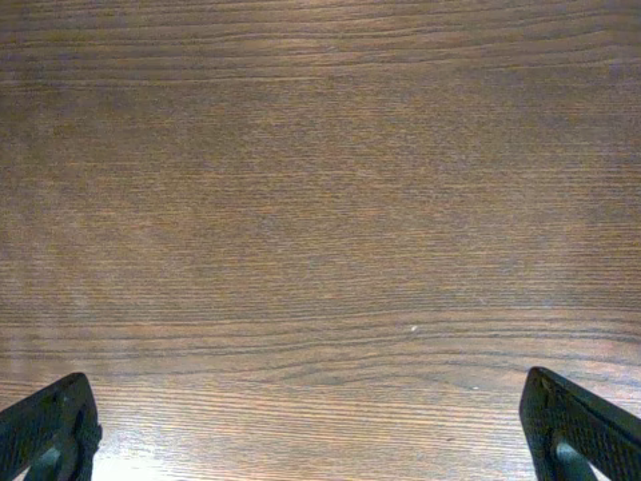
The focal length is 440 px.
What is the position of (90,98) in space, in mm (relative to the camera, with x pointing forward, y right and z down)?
(258, -139, -86)

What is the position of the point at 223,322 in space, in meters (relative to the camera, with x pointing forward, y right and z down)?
(0.247, -0.056, 0.047)

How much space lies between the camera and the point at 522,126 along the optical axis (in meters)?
0.231

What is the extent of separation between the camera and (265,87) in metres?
0.246

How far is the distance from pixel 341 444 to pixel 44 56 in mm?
290

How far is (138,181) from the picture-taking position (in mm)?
254

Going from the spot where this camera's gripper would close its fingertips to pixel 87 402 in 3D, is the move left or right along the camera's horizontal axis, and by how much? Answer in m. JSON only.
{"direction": "left", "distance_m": 0.047}

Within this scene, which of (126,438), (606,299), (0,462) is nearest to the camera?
(0,462)

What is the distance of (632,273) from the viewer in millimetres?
224

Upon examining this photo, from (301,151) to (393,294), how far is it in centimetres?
9.4

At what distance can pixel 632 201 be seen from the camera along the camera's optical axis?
0.737 ft

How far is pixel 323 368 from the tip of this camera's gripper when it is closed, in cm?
15.0

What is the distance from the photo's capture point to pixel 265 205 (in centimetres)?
24.6

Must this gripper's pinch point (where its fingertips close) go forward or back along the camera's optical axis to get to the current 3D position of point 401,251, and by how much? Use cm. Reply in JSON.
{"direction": "forward", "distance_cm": 14.2}

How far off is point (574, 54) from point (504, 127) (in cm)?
5.2

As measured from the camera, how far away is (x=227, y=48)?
9.80 inches

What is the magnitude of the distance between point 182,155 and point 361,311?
0.447 ft

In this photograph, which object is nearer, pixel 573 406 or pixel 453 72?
pixel 573 406

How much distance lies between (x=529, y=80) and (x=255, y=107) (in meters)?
0.149

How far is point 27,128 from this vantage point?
261 mm

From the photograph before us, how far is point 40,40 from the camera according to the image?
0.858ft

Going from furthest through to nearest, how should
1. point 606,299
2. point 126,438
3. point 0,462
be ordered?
point 126,438
point 606,299
point 0,462

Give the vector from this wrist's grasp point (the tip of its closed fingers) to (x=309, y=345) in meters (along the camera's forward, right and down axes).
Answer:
(0.147, -0.004, 0.025)

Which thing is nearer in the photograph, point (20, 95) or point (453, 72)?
point (453, 72)

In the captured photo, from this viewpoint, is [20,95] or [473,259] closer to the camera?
[473,259]

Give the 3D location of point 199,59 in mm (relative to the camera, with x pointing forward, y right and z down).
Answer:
(251, -71, -105)

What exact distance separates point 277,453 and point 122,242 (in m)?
0.152
